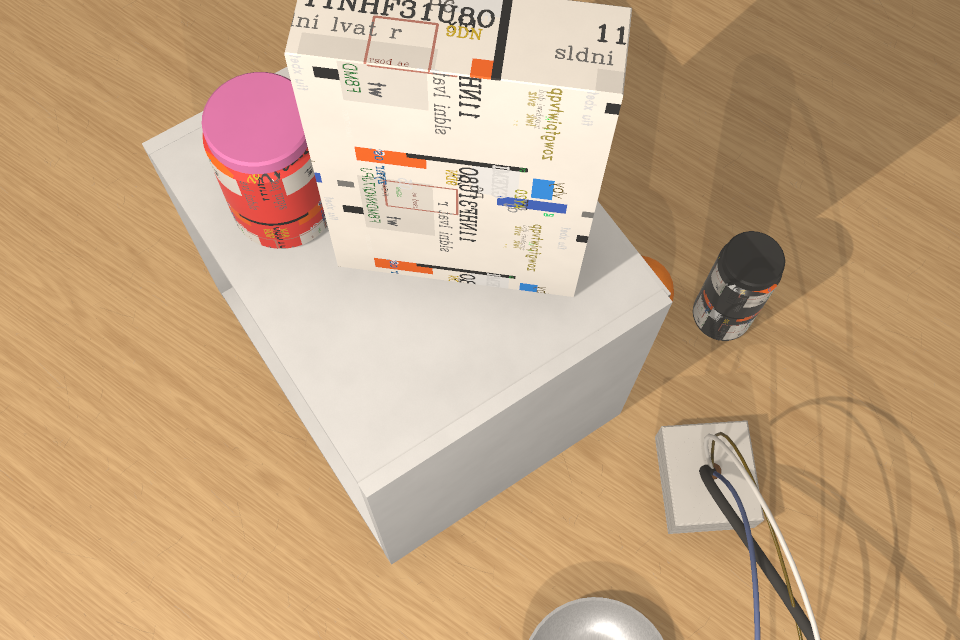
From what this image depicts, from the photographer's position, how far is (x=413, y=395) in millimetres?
833

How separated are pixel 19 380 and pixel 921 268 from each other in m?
0.993

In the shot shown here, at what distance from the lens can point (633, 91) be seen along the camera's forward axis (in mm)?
1299

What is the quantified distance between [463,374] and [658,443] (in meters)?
0.355

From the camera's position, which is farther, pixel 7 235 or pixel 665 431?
pixel 7 235

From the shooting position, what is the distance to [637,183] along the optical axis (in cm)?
125.3

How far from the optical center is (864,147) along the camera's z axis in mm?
1276

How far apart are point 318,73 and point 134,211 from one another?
67.9 cm

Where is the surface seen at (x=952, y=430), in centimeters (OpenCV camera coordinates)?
(49.9, 11.7, 115.0)

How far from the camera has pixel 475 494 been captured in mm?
1044

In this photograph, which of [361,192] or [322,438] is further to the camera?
[322,438]

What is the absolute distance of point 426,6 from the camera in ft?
2.030

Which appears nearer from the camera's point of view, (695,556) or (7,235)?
(695,556)

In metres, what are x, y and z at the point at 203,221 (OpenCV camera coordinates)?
(-0.225, -0.080, 0.885)

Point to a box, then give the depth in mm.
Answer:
(460, 132), 658 mm

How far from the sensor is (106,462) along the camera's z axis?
1.122 meters

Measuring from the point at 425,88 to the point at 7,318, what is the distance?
750mm

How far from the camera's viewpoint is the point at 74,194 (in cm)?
123.6
